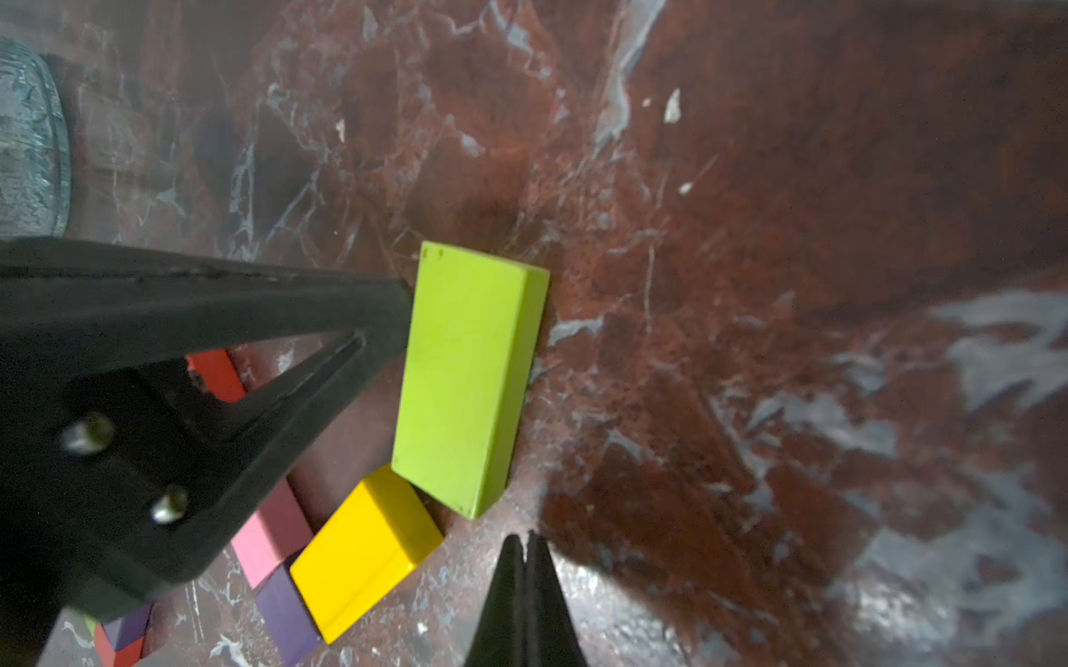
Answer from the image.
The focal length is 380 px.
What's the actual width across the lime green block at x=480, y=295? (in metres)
Maybe 0.032 m.
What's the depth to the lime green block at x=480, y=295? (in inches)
I'd estimate 3.4 in.
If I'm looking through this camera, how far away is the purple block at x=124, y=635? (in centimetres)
It's roughly 23.8 cm from the lens.
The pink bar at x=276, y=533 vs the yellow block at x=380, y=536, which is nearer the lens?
Pretty sure it's the yellow block.
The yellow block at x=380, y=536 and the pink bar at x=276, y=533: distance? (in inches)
It comes to 2.4 in.
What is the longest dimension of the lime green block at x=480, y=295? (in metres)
Looks like 0.060 m.
